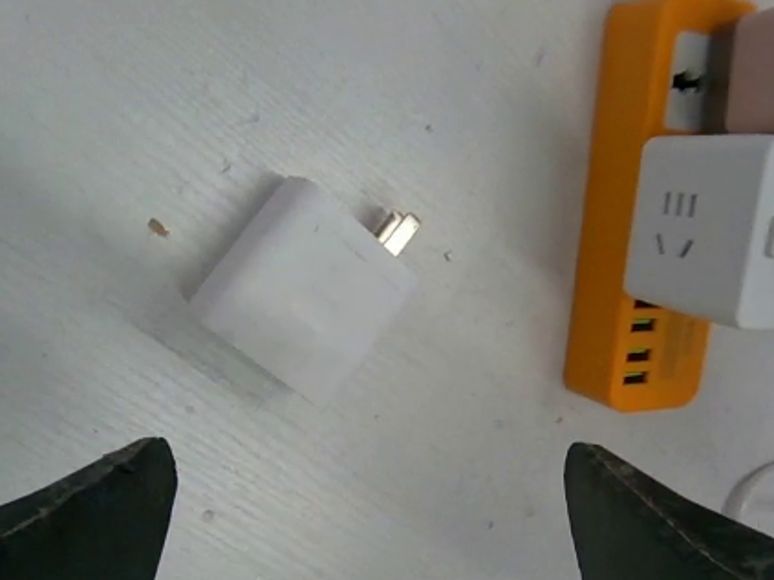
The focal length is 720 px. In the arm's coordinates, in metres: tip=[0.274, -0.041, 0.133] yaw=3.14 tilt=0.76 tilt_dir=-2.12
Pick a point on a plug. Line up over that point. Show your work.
Plug: pixel (306, 290)
Where the gripper would land: (255, 367)
Offset right in the image ≈ 0.017 m
Offset up in the image ≈ 0.023 m
Image right, in the arm's axes = (cos(yaw), sin(yaw)) = (cos(3.14), sin(3.14)) = (-1.000, 0.002)
Image up, in the arm's axes = (-sin(yaw), cos(yaw)) = (-0.002, -1.000)
Move = offset right × image right + offset up × image up = 0.017 × (-1.000, 0.002) + 0.023 × (-0.002, -1.000) = (-0.017, -0.023) m
Goal = tip + move = (0.274, -0.041) + (-0.017, -0.023) = (0.257, -0.064) m
Length of the move = √((-0.017)² + (-0.023)²) = 0.029 m
Already lined up (within 0.02 m)? 0.029 ≥ 0.02, so no
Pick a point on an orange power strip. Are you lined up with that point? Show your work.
Orange power strip: pixel (635, 357)
Where the gripper would land: (255, 367)
Offset right in the image ≈ 0.156 m
Offset up in the image ≈ -0.013 m
Image right, in the arm's axes = (cos(yaw), sin(yaw)) = (cos(3.14), sin(3.14)) = (-1.000, 0.002)
Image up, in the arm's axes = (-sin(yaw), cos(yaw)) = (-0.002, -1.000)
Move = offset right × image right + offset up × image up = 0.156 × (-1.000, 0.002) + (-0.013) × (-0.002, -1.000) = (-0.156, 0.013) m
Goal = tip + move = (0.274, -0.041) + (-0.156, 0.013) = (0.118, -0.028) m
Length of the move = √((-0.156)² + 0.013²) = 0.157 m
Lined up (within 0.02 m)? 0.157 ≥ 0.02, so no
